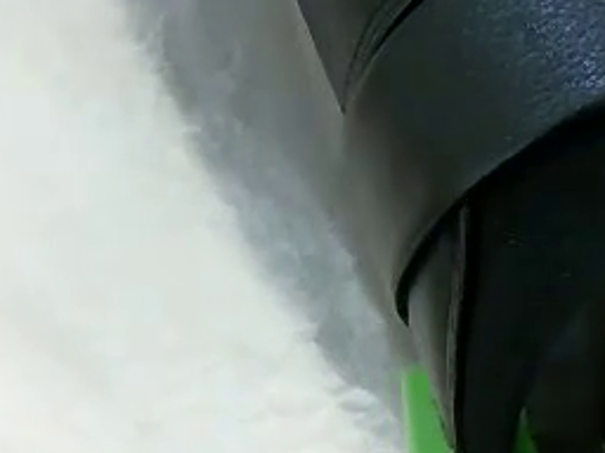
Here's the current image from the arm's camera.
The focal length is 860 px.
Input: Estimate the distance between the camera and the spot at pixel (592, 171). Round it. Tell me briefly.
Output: Approximately 0.08 m.
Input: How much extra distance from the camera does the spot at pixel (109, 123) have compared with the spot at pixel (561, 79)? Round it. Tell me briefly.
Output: About 0.09 m further away.
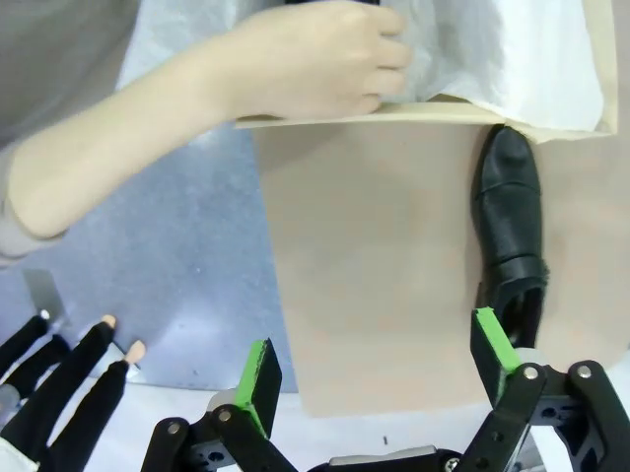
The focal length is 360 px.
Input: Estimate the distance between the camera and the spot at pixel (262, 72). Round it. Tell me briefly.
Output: Approximately 0.19 m.
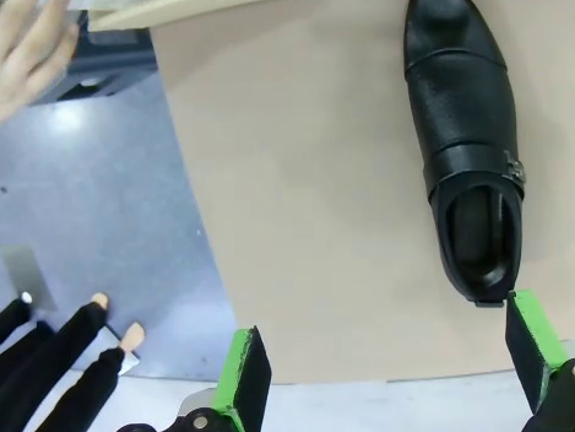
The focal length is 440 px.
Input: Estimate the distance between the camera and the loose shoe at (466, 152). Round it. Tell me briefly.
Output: Approximately 0.30 m.
